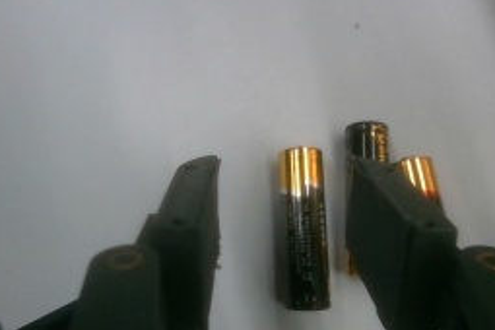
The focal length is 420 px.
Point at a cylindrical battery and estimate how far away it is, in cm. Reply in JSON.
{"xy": [299, 160], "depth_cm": 13.3}
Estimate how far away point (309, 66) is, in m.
0.151
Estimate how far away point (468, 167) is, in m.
0.147
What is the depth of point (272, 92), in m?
0.148
